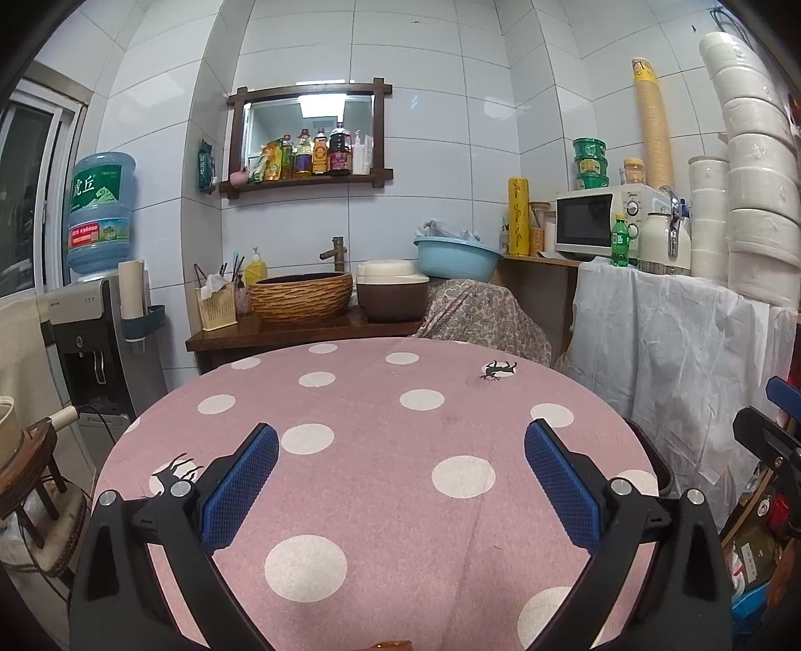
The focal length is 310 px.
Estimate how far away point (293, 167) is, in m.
1.10
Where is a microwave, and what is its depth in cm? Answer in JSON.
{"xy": [595, 220], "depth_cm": 86.1}
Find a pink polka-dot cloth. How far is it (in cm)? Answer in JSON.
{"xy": [380, 450], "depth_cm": 35.1}
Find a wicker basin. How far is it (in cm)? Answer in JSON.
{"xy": [300, 296], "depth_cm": 91.5}
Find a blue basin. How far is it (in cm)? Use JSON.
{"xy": [455, 258], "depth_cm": 104.1}
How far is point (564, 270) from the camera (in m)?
1.17
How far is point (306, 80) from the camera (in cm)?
103.4
